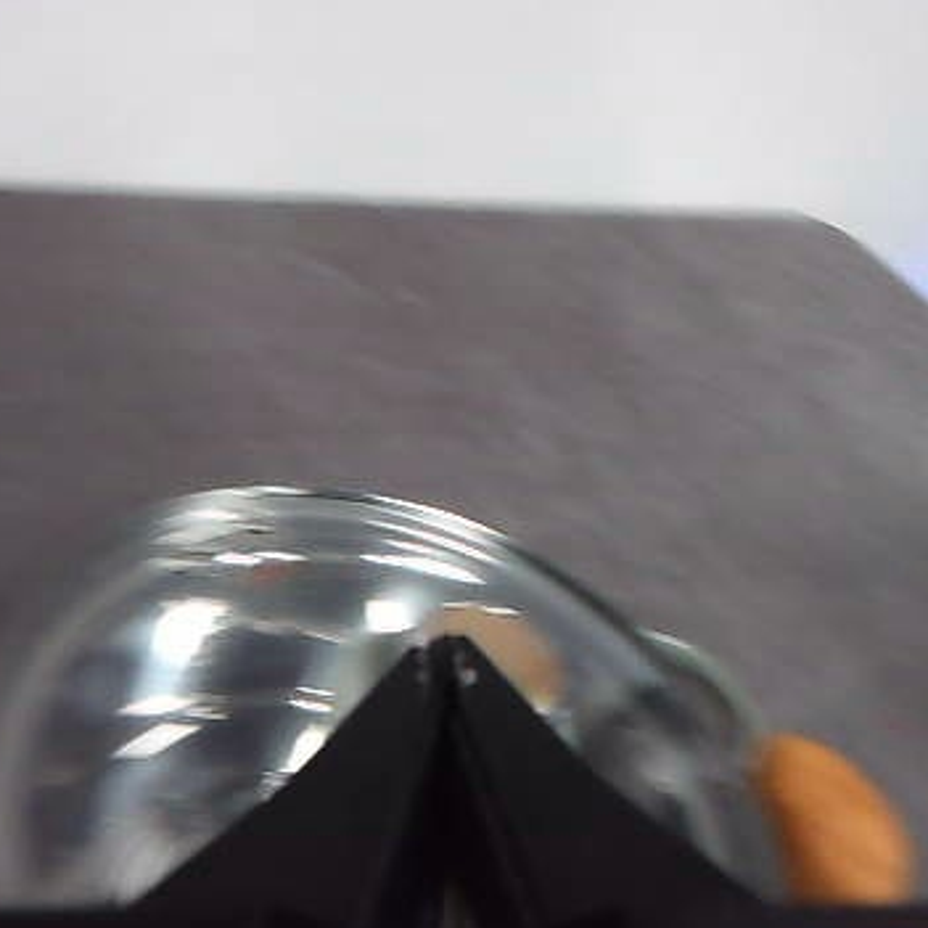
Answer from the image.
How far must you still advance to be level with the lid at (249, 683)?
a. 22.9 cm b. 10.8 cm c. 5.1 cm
a. 22.9 cm
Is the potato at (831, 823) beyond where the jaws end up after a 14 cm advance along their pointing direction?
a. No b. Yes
b. Yes
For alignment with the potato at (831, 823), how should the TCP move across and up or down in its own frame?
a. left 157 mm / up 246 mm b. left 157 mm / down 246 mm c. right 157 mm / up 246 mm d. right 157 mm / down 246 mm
d. right 157 mm / down 246 mm
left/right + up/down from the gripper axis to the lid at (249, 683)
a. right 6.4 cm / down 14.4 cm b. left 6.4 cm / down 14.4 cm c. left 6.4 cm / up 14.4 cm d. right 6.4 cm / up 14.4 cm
b. left 6.4 cm / down 14.4 cm
